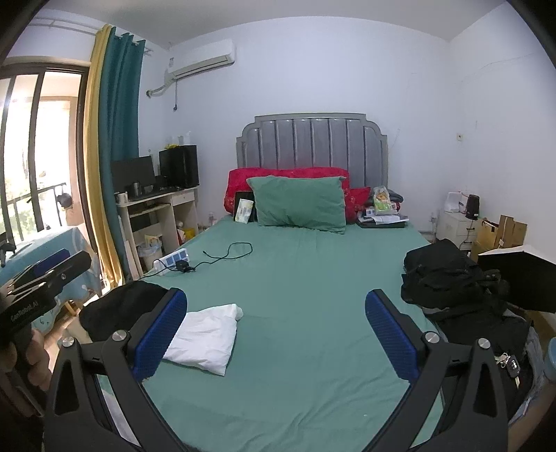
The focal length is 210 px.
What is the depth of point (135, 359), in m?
0.06
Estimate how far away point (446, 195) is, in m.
1.73
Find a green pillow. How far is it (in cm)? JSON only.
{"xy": [284, 201], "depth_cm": 140.3}
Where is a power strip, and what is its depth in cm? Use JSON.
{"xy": [180, 255], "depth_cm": 95.2}
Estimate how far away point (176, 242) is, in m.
1.93
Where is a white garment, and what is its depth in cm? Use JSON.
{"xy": [203, 339], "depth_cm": 46.7}
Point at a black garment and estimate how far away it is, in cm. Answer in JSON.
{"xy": [118, 309], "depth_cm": 48.7}
